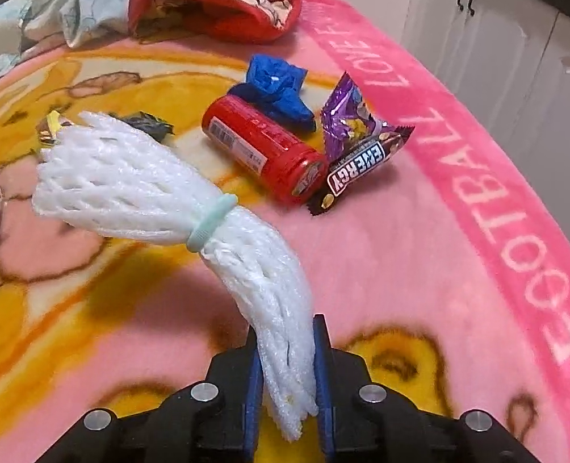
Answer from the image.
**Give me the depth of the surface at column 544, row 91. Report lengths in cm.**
60.7

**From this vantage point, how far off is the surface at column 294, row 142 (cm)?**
18.9

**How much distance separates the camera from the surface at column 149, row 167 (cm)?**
10.6

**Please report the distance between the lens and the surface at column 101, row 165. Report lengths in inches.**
4.0

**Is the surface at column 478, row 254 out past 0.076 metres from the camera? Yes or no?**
Yes.

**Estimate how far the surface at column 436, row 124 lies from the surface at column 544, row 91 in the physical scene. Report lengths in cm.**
63.3

